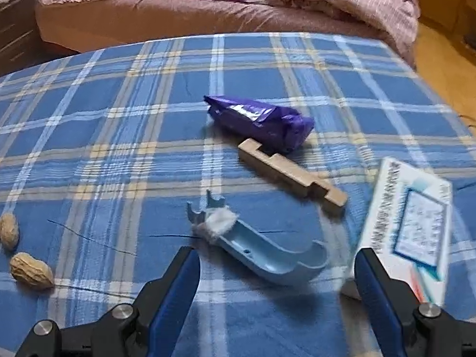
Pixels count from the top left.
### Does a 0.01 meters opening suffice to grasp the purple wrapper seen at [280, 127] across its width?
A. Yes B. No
B

